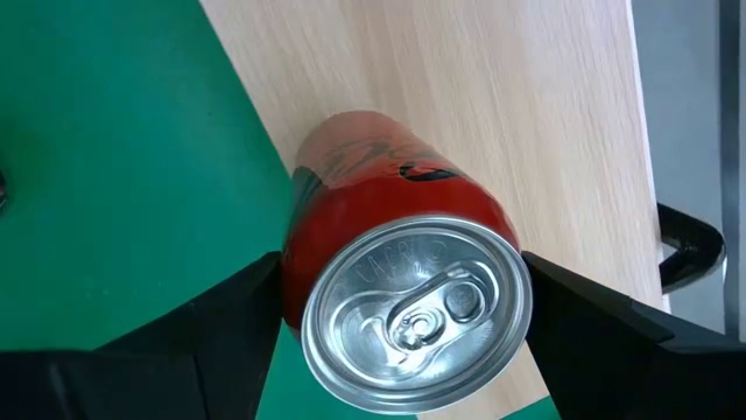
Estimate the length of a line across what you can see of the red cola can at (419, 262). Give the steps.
Physical span: about 5.5 cm
Endpoints: (282, 262), (522, 262)
Span in pixels = 522 - 282 = 240 px
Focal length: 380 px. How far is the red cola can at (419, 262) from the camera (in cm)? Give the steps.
Depth = focal length * physical span / span in pixels = 380 * 5.5 / 240 = 8.7 cm
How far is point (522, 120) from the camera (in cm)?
20.7
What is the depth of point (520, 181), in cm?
21.9
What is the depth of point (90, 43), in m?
0.199
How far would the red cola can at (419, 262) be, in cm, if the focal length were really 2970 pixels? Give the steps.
Depth = focal length * physical span / span in pixels = 2970 * 5.5 / 240 = 68.1 cm
